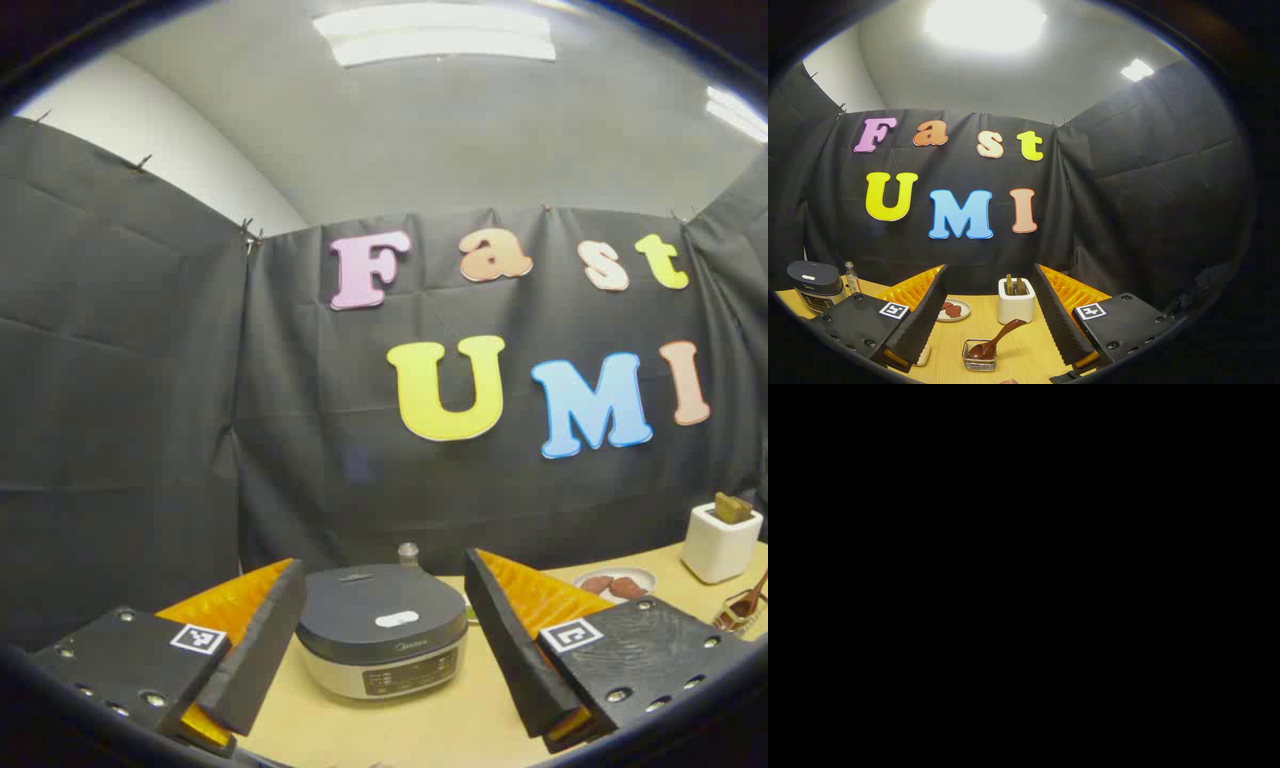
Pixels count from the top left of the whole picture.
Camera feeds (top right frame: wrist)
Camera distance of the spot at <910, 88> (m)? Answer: It's 2.067 m away.
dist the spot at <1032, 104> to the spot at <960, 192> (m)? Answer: Close to 2.667 m.
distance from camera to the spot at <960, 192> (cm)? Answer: 98.9 cm from the camera.
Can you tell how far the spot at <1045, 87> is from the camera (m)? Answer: Estimated at 2.352 m.
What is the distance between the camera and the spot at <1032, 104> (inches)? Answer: Roughly 111.4 in.
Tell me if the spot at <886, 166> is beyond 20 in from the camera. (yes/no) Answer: yes
